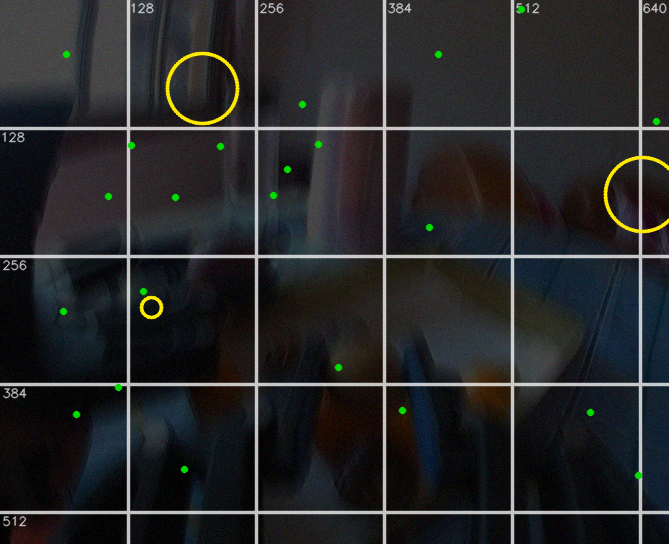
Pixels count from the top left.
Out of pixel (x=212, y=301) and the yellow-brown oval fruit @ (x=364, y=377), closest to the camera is the yellow-brown oval fruit @ (x=364, y=377).
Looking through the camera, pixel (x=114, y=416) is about 7.5 inches away.
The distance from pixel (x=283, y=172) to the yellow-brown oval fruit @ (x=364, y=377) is 77.2 inches.
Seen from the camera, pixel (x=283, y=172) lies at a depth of 76.4 inches.
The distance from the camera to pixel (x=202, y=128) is 67.2 inches.
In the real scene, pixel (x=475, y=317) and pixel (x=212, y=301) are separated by 10.7 inches, point to point.
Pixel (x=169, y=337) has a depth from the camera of 4.3 inches.
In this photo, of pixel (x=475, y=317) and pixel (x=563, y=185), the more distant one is pixel (x=563, y=185).
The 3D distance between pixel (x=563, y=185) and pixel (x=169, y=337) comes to 113.2 inches.
